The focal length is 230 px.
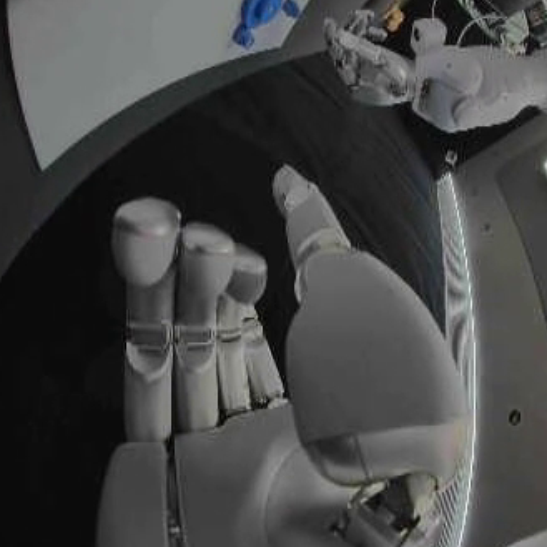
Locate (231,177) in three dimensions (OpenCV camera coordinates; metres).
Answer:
(-0.139, -0.256, 0.714)

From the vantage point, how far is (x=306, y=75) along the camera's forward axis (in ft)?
4.107

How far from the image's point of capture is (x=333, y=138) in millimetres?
1164

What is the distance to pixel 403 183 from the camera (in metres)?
1.629

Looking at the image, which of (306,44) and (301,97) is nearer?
(306,44)

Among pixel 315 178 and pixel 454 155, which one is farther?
pixel 454 155

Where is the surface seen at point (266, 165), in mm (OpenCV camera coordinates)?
(-27, -329, 818)

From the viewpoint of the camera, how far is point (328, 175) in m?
1.024

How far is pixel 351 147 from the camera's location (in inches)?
49.74

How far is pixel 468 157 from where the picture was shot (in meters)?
2.212

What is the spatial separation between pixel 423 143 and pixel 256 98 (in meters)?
2.717

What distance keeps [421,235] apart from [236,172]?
1520 millimetres

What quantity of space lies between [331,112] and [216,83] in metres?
1.241

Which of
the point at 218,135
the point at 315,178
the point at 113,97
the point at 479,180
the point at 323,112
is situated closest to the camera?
the point at 113,97

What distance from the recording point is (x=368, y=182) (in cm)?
124.4

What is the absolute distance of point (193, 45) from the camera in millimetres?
170

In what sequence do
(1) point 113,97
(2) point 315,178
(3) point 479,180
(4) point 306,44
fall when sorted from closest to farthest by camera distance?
(1) point 113,97
(4) point 306,44
(2) point 315,178
(3) point 479,180

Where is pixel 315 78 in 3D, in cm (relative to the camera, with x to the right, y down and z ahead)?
(27.0, -106.8, 130.2)

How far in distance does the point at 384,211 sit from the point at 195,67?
1.305m

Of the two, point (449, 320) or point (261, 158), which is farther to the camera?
point (449, 320)

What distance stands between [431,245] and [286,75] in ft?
5.122

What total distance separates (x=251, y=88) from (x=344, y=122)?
73.3cm

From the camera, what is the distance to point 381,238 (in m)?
1.133
